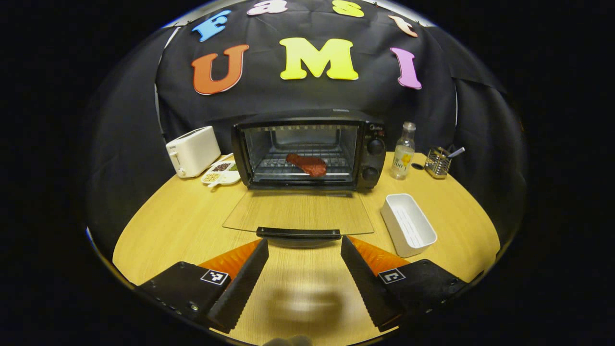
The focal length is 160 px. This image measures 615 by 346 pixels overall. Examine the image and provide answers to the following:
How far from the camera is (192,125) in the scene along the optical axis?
0.55 m

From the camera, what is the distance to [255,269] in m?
0.10

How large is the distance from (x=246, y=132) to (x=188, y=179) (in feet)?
1.13

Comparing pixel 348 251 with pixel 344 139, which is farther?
pixel 344 139

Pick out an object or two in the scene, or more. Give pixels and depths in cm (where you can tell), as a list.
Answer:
- utensil [457,153]
- black electric oven [307,146]: 52.0 cm
- clear bottle [403,151]
- white toaster [193,151]: 40.7 cm
- empty white rectangular container [408,224]: 25.3 cm
- round wooden table [168,221]

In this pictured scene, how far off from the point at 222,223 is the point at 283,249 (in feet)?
0.49

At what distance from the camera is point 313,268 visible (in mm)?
200

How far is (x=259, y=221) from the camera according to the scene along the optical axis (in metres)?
0.29

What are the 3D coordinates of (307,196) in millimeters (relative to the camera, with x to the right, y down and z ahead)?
(3, 56, 364)

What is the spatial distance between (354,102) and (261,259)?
26.67 inches

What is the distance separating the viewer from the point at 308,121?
279 mm

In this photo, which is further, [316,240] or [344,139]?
[344,139]

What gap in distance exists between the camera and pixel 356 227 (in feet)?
0.90

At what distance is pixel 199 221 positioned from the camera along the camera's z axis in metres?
0.28

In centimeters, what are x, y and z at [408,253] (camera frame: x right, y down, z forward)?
(16.3, 13.9, 17.6)

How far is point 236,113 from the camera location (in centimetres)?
56.3

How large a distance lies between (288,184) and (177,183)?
429 millimetres

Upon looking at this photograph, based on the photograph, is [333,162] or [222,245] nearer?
[222,245]
